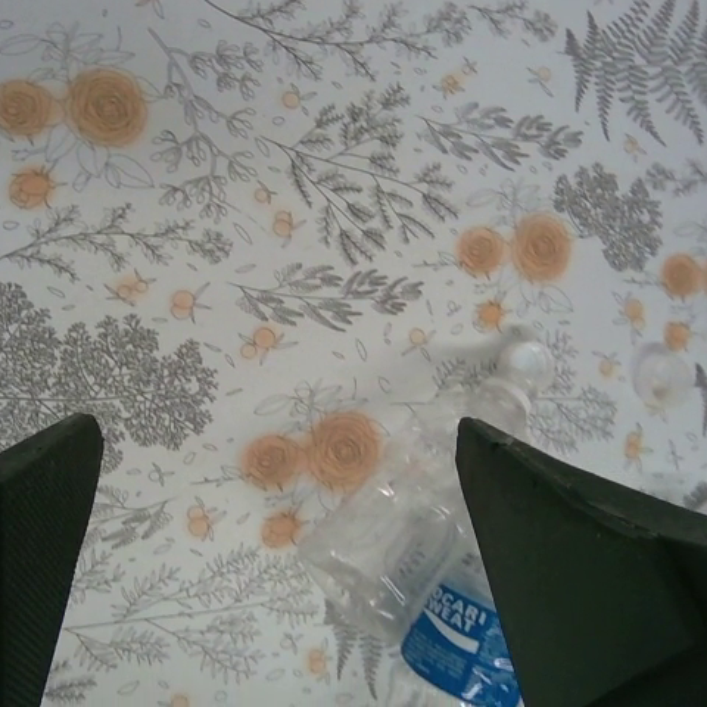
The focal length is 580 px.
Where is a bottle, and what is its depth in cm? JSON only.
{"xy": [380, 553], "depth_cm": 33.1}
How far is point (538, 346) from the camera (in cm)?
33.8
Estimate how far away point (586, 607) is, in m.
0.083
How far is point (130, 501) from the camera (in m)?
0.302
